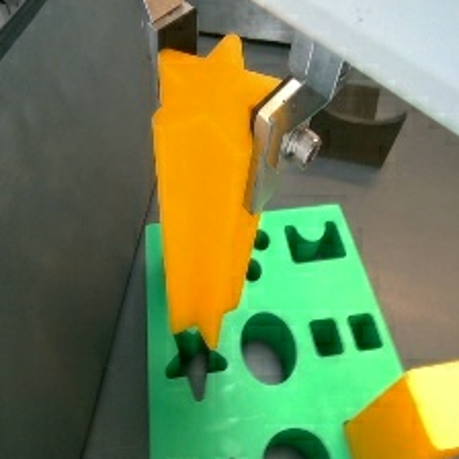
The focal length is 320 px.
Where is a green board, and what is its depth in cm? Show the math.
Position in the image: (308, 300)
Edge pixels: (148, 339), (390, 339)
Size in the image = 390 - 148 = 242 px
Physical size ≈ 23.0 cm
Depth = focal length × physical size / size in the image = 320 × 23.0 / 242 = 30.4 cm
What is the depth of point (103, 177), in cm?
38.5
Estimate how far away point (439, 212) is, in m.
0.44
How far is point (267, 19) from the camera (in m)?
0.63
